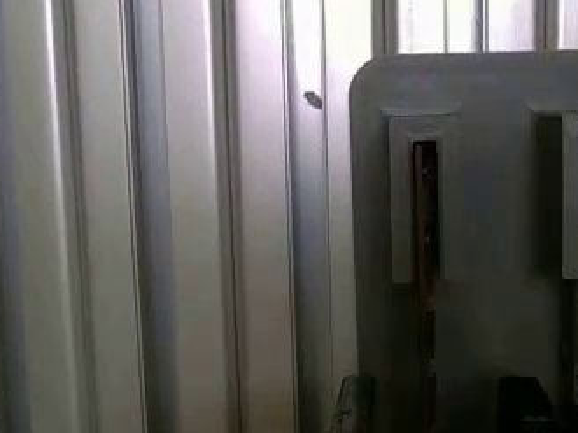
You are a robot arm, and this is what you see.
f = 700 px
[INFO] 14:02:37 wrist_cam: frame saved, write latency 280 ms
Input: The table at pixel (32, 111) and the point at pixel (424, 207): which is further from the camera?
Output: the table
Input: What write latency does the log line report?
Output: The log reports a write latency of 280 ms.
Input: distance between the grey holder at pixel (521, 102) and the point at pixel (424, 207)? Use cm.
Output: about 3.5 cm
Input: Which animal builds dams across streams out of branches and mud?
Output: Beavers build dams out of branches and mud.
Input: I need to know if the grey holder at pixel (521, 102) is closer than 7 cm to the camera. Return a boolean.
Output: false
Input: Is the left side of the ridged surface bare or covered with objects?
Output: The left side of the ridged surface is bare.
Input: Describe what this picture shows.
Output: A dark grey plate with raised, slotted parts lies on a silvery ridged metal surface, with dark parts poking in at the bottom edge.
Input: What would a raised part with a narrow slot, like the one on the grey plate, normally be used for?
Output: Holding something thin in place
